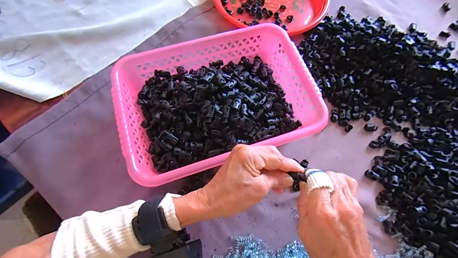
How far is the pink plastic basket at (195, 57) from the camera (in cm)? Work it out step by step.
Edge pixels: (117, 131), (310, 72)
Real size: about 34.7 cm
Size in pixels = sqrt((310 - 117)^2 + (131 - 72)^2) = 202 px
Focal length: about 220 px
Distance from the camera = focal length * real size / size in pixels = 220 * 34.7 / 202 = 37.8 cm
